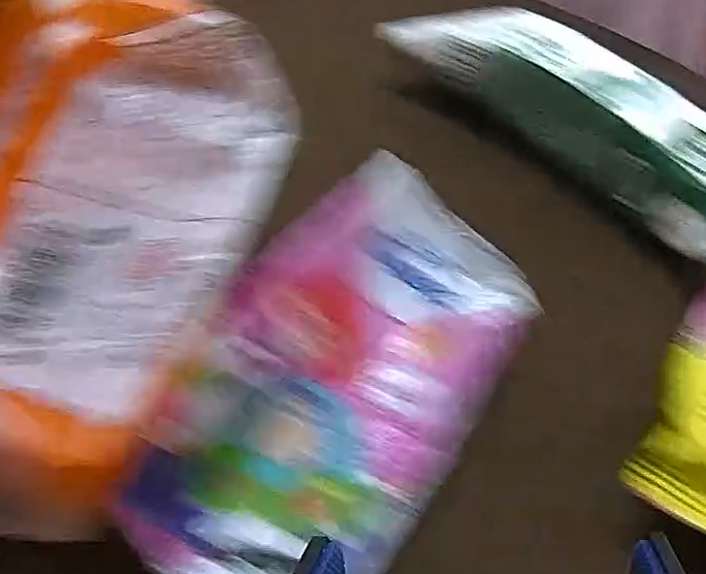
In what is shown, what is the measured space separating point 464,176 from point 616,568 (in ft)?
0.481

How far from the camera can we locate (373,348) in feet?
0.509

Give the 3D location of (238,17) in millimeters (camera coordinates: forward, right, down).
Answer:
(312, -65, -142)

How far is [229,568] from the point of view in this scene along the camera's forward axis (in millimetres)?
119

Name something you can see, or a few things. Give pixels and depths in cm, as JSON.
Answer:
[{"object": "green-and-white carton", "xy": [586, 122], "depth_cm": 22.4}, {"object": "pink printed packet", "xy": [330, 378], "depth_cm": 14.9}]

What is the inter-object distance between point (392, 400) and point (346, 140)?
0.120m

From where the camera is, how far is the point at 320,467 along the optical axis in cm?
13.6

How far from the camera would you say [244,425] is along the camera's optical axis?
0.142 metres

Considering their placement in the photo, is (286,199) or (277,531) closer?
(277,531)

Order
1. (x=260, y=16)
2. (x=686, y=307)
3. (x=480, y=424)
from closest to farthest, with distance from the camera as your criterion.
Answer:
(x=480, y=424), (x=686, y=307), (x=260, y=16)

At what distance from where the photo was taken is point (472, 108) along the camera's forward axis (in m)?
0.264

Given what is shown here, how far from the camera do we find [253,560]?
12.1 cm

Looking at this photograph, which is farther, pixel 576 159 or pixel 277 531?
pixel 576 159

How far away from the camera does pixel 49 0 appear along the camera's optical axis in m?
0.148

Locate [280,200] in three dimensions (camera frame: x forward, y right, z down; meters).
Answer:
(0.207, -0.024, -0.028)

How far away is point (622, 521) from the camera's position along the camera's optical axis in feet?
0.437

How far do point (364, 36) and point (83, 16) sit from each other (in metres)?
0.188

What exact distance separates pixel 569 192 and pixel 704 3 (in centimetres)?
31.7
